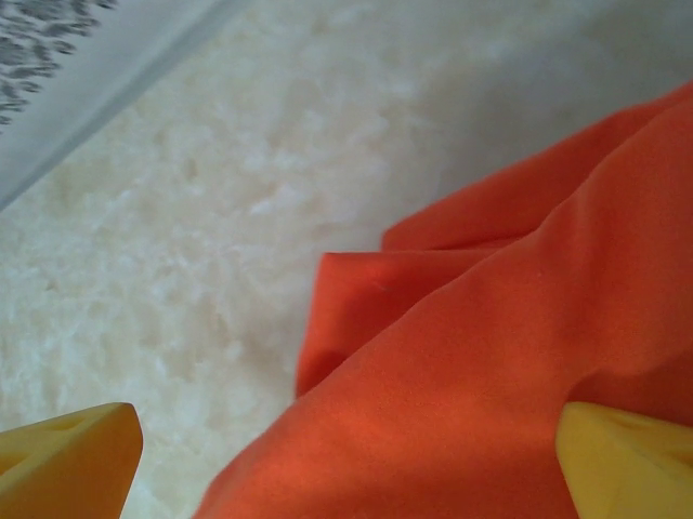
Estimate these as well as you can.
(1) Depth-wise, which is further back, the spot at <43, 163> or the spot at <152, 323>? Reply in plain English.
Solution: Probably the spot at <43, 163>.
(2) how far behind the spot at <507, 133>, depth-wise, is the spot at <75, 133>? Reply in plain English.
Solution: by 21.1 cm
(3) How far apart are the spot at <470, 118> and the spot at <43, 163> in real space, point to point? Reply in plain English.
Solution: The distance is about 43.5 cm.
